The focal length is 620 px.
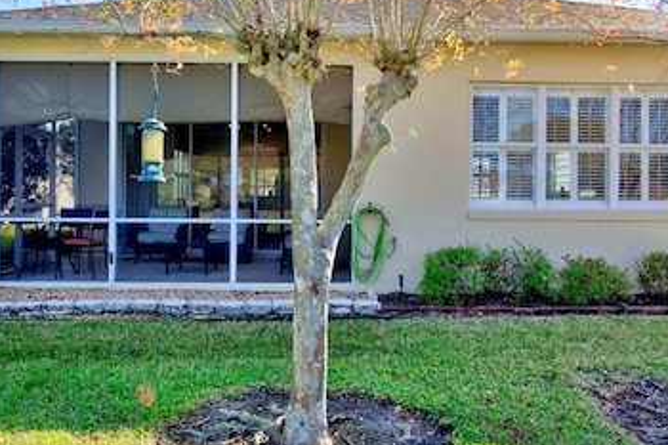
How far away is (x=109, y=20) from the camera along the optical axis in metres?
7.34

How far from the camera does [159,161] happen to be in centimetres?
739

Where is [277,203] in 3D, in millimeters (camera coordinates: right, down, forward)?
(-1188, -420, 13337)

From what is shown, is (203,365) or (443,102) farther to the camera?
(443,102)

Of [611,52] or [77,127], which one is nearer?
[611,52]

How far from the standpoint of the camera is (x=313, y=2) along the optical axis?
364cm

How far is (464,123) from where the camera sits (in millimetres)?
8256

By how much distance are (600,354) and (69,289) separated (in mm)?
6438

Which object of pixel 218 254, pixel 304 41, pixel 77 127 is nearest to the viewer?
pixel 304 41

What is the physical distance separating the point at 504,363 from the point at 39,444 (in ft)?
11.7

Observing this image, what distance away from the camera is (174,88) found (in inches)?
339

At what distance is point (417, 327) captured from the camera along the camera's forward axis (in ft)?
21.7

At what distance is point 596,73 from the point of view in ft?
27.1

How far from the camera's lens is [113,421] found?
4.08 m

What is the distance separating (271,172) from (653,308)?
26.4 ft

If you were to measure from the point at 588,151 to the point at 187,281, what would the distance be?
590 cm

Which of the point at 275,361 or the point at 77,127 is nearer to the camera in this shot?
the point at 275,361

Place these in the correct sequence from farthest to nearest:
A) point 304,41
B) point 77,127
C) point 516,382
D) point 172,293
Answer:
point 77,127
point 172,293
point 516,382
point 304,41

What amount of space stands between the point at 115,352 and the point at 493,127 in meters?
5.53

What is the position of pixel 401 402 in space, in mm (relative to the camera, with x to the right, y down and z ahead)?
(482, 1260, 4456)

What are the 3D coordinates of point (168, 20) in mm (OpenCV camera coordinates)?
(-1397, -1721, 5263)

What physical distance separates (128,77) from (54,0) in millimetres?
3611

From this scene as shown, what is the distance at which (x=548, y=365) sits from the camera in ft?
17.5
